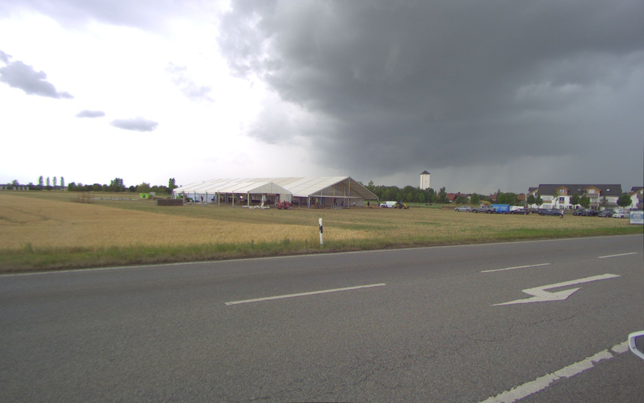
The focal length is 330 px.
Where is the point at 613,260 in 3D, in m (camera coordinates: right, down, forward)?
(8.34, 1.57, 9.51)

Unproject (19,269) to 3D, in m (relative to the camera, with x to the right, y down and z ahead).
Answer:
(-6.27, 1.29, 6.80)

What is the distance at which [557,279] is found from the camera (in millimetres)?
6857

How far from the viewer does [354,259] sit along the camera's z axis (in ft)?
28.8

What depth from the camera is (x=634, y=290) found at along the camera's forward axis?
6078 millimetres

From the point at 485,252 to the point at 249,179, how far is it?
6756 centimetres

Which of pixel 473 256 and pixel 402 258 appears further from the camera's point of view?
pixel 473 256

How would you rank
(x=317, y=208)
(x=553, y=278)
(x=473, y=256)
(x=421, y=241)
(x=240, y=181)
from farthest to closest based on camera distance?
(x=240, y=181) → (x=317, y=208) → (x=421, y=241) → (x=473, y=256) → (x=553, y=278)

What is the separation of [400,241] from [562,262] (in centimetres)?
510

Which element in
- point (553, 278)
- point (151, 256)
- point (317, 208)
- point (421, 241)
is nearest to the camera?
point (553, 278)

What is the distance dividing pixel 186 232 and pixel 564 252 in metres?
14.7

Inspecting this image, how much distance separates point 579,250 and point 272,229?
515 inches

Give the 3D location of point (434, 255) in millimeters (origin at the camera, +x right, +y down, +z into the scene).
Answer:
(3273, 1472, 9813)

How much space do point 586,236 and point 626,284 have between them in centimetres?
1322

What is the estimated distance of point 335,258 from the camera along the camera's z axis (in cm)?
896

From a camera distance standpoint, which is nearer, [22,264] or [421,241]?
[22,264]

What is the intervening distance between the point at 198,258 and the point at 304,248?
3.21 m

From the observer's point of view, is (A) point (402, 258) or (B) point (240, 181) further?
(B) point (240, 181)

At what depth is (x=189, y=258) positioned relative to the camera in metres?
8.50

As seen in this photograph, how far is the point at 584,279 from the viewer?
22.7 ft

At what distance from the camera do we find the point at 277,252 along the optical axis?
9705mm

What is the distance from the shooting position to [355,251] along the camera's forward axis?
1025 centimetres

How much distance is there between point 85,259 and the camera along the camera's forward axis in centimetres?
767
